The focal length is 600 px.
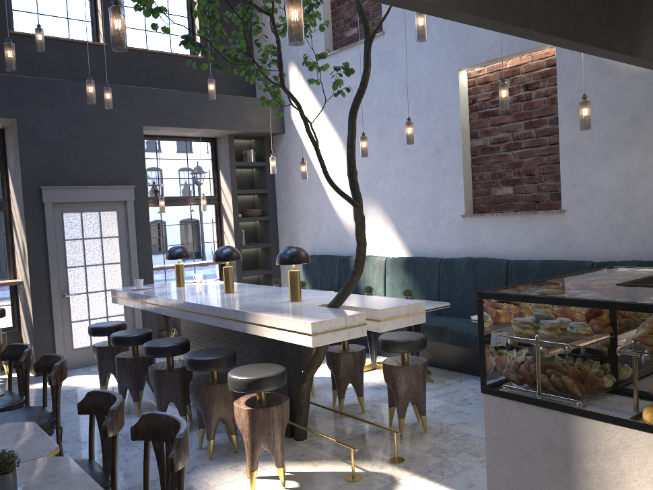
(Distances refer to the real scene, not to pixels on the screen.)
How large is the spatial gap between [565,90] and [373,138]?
2.63m

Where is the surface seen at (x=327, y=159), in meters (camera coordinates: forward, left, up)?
(8.42, -0.01, 1.20)

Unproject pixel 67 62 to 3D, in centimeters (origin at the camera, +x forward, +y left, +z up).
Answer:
(792, 343, 242)

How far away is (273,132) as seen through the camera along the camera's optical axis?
29.7 feet

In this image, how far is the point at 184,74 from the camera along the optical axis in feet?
29.4

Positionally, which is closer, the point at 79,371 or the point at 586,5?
the point at 586,5

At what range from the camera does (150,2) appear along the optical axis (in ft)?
11.1

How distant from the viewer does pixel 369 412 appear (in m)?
5.05

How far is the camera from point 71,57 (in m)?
7.94

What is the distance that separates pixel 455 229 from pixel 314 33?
3690 millimetres

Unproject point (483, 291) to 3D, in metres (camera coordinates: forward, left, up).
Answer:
(2.60, -0.68, -0.20)

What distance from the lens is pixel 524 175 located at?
617 centimetres

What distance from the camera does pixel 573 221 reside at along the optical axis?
18.5 ft

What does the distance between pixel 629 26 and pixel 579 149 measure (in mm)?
2156

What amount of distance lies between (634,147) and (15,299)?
715 cm

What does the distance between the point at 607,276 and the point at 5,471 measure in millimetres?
2703

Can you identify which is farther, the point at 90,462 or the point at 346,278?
the point at 346,278

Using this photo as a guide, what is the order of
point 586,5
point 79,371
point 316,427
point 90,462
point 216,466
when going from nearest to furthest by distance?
point 90,462 < point 586,5 < point 216,466 < point 316,427 < point 79,371

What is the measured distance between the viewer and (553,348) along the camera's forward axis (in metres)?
2.35

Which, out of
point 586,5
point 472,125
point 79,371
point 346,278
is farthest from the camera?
point 346,278

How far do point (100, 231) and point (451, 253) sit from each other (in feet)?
14.1

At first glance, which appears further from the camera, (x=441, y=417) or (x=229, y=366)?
(x=441, y=417)

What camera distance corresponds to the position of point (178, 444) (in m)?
2.29
